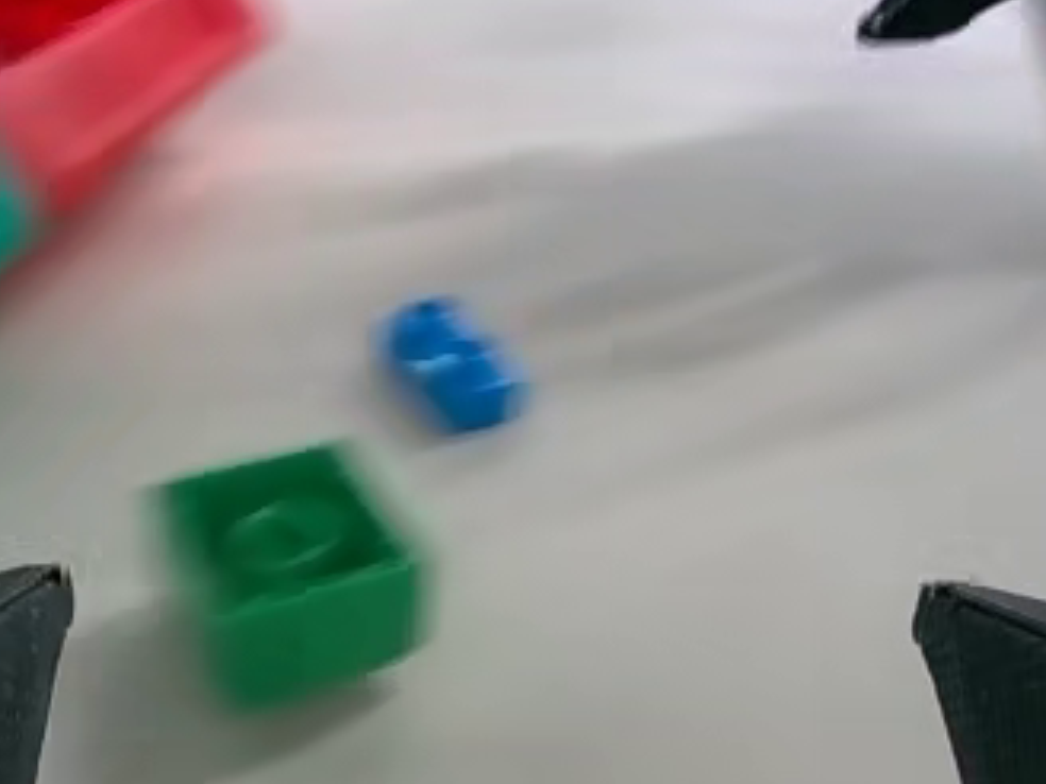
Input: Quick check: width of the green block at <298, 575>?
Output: 3.3 centimeters.
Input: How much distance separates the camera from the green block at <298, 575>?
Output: 18.3 centimeters.
